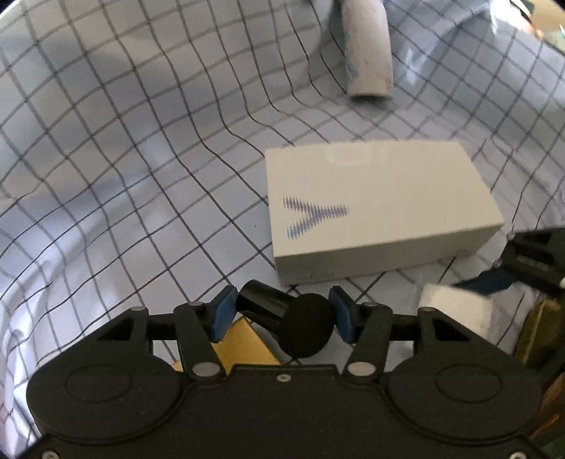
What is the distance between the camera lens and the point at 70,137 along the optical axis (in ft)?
0.582

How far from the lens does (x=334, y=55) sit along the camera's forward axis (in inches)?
12.24

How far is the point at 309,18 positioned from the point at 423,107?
0.192 meters

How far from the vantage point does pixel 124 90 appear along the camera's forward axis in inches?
7.65

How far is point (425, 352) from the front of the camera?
0.199 feet

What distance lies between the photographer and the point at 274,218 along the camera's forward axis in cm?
16.0

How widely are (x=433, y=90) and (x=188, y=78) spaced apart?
315 mm

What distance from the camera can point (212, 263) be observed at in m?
0.205

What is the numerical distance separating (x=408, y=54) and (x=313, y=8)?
140 millimetres

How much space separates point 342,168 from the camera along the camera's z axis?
0.581 ft

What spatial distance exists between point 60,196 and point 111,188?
2.41 inches

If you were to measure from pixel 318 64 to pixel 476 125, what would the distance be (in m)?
0.232

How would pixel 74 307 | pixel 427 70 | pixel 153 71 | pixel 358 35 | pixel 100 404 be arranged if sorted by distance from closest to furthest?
1. pixel 100 404
2. pixel 74 307
3. pixel 153 71
4. pixel 358 35
5. pixel 427 70

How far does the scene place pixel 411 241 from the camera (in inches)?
5.87

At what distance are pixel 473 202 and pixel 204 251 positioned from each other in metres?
0.214

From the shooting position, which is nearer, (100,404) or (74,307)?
(100,404)

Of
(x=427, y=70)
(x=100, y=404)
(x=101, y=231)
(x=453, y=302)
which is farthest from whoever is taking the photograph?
(x=427, y=70)

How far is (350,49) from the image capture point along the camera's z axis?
262 mm

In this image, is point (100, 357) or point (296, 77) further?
point (296, 77)

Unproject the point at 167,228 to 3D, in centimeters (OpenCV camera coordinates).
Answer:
(-10.8, -0.2, 22.5)

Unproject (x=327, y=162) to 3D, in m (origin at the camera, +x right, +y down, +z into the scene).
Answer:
(0.029, -0.048, 0.181)

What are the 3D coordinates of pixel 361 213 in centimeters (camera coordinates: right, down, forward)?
(4.6, -1.0, 15.7)
